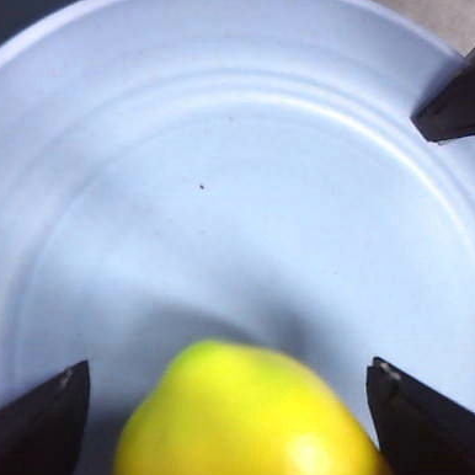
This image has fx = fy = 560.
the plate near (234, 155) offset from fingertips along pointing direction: 0.055 meters.
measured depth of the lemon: 0.095 meters.
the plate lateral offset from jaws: Right 0.001 meters.
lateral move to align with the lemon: Right 0.005 meters.
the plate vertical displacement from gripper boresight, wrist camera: Up 0.044 meters.
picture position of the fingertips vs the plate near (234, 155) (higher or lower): Lower.
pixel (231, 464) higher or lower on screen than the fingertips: Lower.
